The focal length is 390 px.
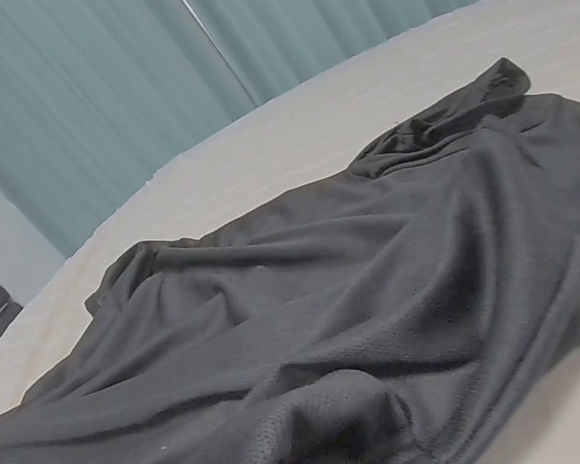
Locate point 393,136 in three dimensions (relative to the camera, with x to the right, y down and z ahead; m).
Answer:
(0.084, -0.080, 0.326)

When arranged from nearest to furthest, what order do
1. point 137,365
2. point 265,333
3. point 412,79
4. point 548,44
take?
point 265,333 → point 137,365 → point 548,44 → point 412,79

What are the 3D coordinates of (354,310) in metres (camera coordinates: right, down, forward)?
(0.027, 0.032, 0.159)

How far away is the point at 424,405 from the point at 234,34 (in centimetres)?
174.9

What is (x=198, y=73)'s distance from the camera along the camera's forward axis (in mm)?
1709

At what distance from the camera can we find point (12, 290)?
200.7cm

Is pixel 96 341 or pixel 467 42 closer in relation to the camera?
pixel 96 341

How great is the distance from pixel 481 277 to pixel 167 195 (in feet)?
2.642

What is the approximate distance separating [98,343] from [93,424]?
0.145 meters

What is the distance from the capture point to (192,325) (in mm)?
252

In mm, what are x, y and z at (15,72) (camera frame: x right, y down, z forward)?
(-1378, -925, 1770)

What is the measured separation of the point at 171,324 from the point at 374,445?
0.203m

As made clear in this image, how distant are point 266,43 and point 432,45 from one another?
1032 millimetres

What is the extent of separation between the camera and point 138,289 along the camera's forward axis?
365 millimetres

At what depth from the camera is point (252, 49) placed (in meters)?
1.627

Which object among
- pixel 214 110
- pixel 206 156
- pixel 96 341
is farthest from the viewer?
pixel 214 110

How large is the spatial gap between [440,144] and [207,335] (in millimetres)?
224

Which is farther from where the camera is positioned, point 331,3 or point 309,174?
point 331,3

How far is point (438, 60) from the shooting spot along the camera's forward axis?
588 millimetres

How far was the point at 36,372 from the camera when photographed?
1.266 feet

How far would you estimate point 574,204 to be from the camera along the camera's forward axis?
0.173 m

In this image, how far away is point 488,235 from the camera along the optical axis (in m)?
0.133

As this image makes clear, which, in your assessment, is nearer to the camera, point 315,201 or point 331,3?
point 315,201
